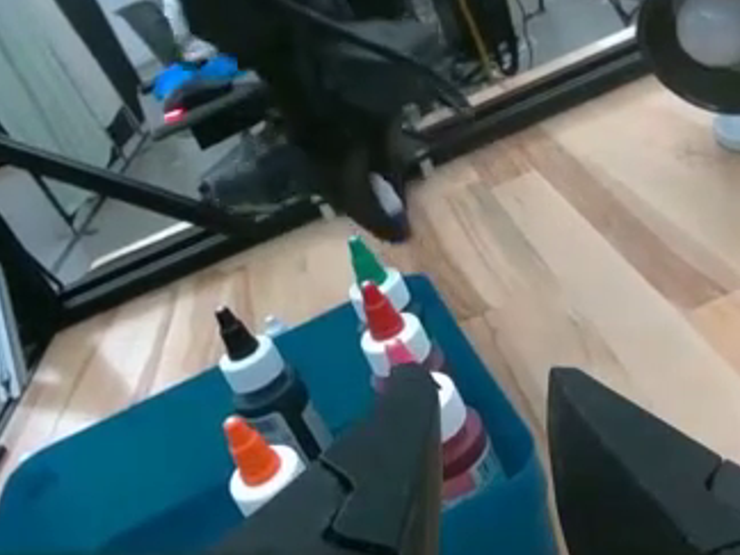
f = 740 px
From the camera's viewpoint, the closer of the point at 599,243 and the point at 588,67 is the point at 599,243.
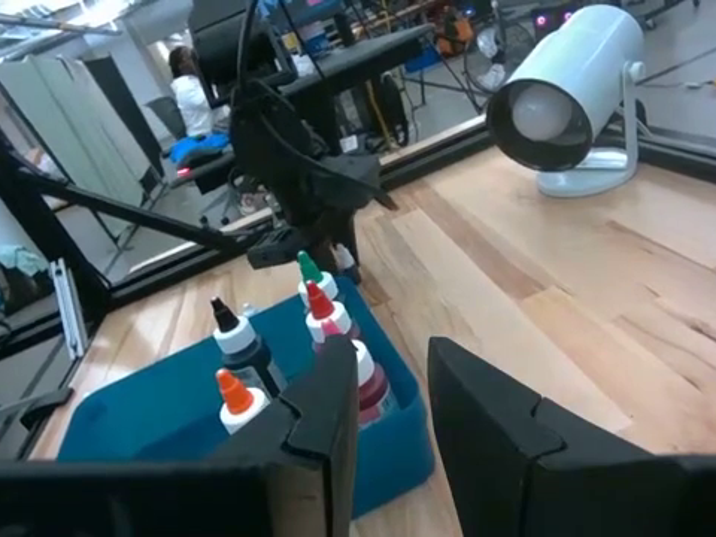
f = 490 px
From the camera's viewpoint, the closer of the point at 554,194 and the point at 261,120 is the point at 261,120.
